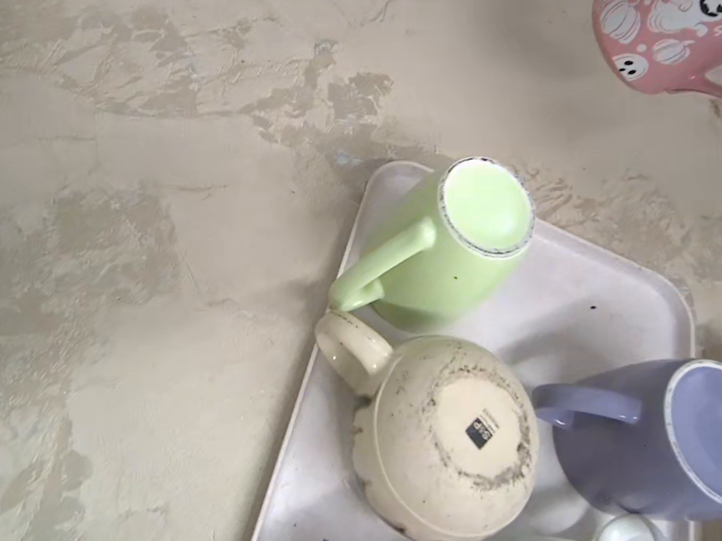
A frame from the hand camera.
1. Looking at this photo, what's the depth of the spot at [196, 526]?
Approximately 0.293 m.
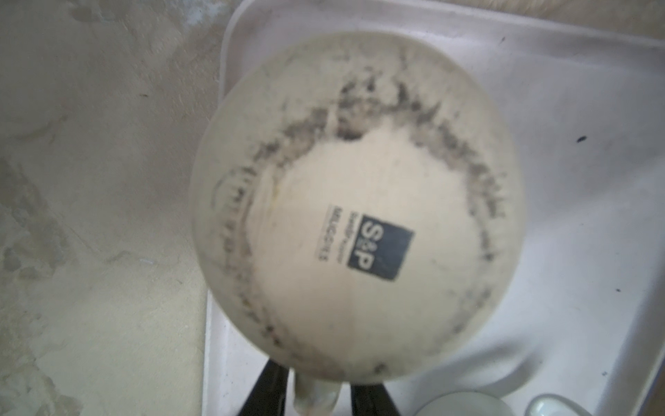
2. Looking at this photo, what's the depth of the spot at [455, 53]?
Approximately 0.120 m.
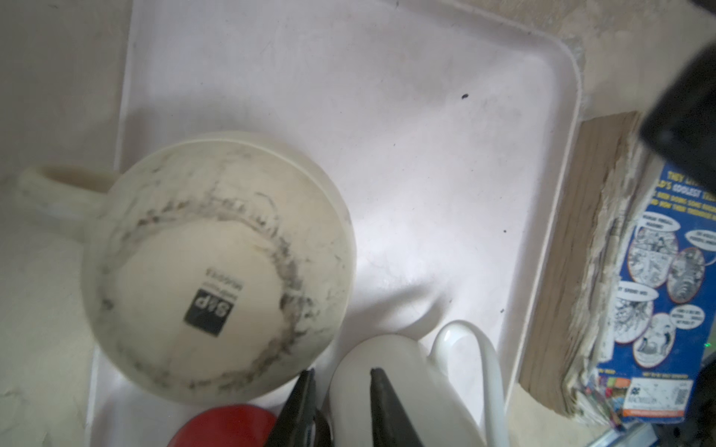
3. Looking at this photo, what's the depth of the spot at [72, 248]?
Approximately 0.148 m.
